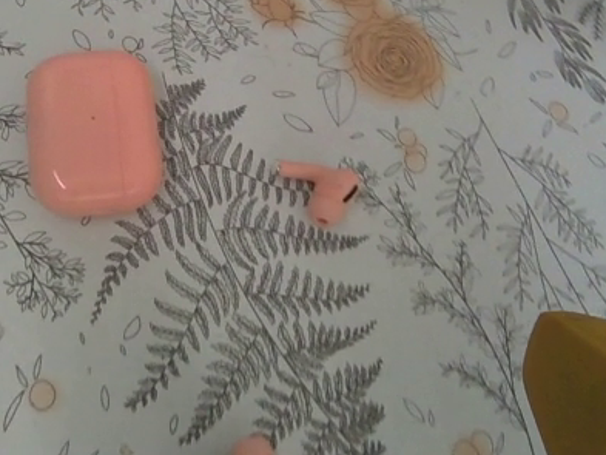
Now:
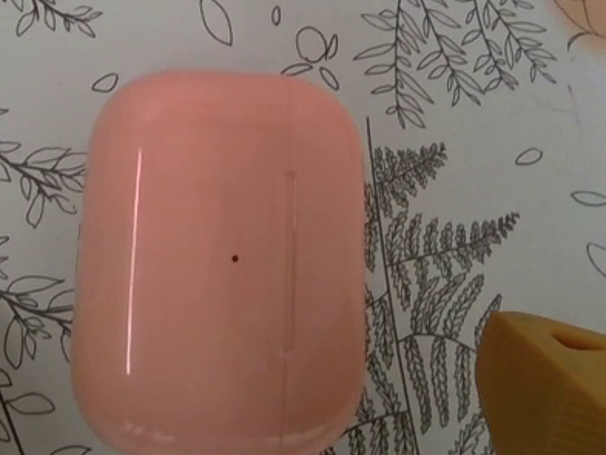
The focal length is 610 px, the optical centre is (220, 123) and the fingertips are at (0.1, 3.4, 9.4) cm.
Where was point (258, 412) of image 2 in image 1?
[113, 182]
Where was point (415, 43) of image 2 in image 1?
[182, 36]
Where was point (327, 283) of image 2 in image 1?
[138, 127]
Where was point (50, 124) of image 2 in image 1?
[6, 95]
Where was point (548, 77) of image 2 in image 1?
[253, 42]
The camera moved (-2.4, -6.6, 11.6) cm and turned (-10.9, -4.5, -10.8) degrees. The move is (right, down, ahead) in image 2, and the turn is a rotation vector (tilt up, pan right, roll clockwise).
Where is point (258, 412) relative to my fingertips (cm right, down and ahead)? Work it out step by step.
In image 1: (113, 182)
Lens distortion: small
Corrected for the turn = (113, 182) rotated by (10.9, 4.5, 10.8) degrees = (163, 50)
Shift in y = 50 - 412 = -362 px
Pixels from centre = 50 - 123 = -73 px
Depth = (focal length * move down - pixels from centre * move ahead) / shift = (610 * (-6.6) - (-73) * 11.6) / (-362) = (-4026 - (-846.8)) / (-362) = -3179.2 / (-362) = 8.8 cm
Right of the camera = (x - centre x) * depth / focal length = (258 - 220) * 8.8 / 610 = 0.5 cm
Down from the camera = (y - centre y) * depth / focal length = (412 - 123) * 8.8 / 610 = 4.2 cm
Offset = (right, down, depth) - fingertips = (0.5, 4.2, 8.8) - (0.1, 3.4, 9.4) = (0.4, 0.8, -0.6) cm
Between the fingers? yes
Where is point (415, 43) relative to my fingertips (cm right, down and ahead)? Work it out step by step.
In image 1: (182, 36)
Lens distortion: small
Corrected for the turn = (182, 36) rotated by (10.9, 4.5, 10.8) degrees = (258, -88)
Shift in x = 258 - 415 = -157 px
Pixels from centre = 258 - 220 = 38 px
Depth = (focal length * move right - pixels from centre * move ahead) / shift = (610 * (-2.4) - 38 * 11.6) / (-157) = (-1464 - 440.8) / (-157) = -1904.8 / (-157) = 12.1 cm
Right of the camera = (x - centre x) * depth / focal length = (415 - 220) * 12.1 / 610 = 3.9 cm
Down from the camera = (y - centre y) * depth / focal length = (43 - 123) * 12.1 / 610 = -1.6 cm
Offset = (right, down, depth) - fingertips = (3.9, -1.6, 12.1) - (0.1, 3.4, 9.4) = (3.8, -5.0, 2.7) cm
Between the fingers? no
